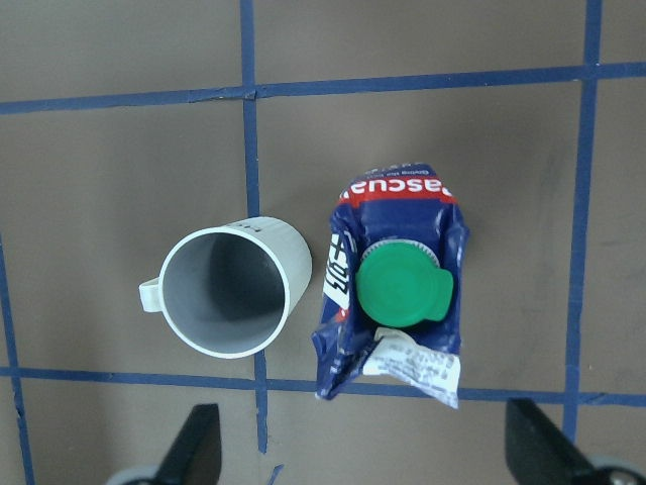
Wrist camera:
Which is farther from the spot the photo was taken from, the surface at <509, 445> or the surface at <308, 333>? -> The surface at <308, 333> is further away.
